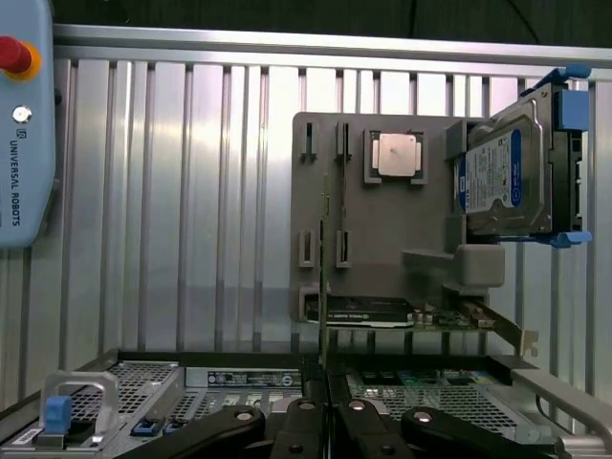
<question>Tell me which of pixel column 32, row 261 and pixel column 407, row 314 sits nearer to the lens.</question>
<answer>Pixel column 407, row 314.</answer>
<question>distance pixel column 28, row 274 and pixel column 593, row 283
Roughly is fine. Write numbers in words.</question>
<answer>Five hundred ninety-nine millimetres.</answer>
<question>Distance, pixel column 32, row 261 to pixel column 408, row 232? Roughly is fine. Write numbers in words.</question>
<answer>Three hundred eighty-seven millimetres.</answer>
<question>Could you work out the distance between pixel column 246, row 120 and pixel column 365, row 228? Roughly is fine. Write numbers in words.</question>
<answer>One hundred sixty-nine millimetres.</answer>
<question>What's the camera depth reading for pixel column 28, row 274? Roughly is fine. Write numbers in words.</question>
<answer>Three hundred eighty millimetres.</answer>
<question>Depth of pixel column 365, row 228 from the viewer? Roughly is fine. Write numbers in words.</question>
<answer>Three hundred eighty-seven millimetres.</answer>
